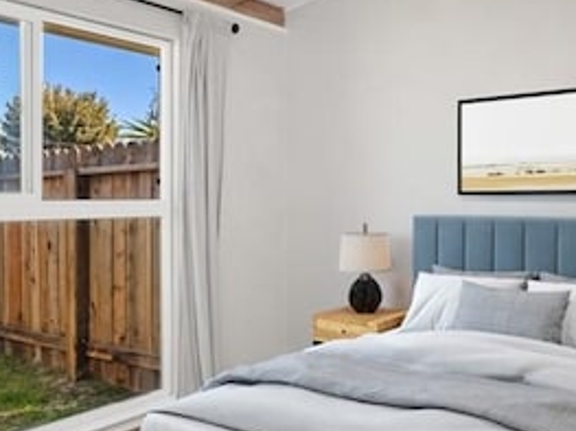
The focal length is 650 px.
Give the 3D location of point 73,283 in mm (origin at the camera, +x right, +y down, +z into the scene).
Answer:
(-1272, 411, 4197)

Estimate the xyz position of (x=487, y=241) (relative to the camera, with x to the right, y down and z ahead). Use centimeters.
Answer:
(118, 15, 372)

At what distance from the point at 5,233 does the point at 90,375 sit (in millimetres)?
1045

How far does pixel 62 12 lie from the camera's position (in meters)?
3.67

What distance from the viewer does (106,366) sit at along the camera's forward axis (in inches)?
171

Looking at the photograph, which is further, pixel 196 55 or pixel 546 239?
pixel 196 55

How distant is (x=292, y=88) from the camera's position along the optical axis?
16.1 feet

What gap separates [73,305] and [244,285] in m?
1.09

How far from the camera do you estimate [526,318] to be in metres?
2.93

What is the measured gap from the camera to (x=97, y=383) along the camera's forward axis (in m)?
4.31

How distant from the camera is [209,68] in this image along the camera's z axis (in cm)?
427

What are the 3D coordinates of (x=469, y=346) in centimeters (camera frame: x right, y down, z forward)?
(76, 54, 264)

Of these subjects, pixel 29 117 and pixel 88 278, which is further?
pixel 88 278

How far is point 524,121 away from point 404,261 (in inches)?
48.3

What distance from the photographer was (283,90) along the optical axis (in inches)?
193

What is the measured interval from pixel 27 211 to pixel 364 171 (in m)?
2.09

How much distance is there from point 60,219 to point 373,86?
2.14m

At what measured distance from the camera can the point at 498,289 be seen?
10.3 ft

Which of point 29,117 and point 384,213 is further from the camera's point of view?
point 384,213

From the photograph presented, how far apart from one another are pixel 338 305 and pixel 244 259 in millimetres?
734

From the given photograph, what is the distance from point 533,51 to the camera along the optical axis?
3662 millimetres
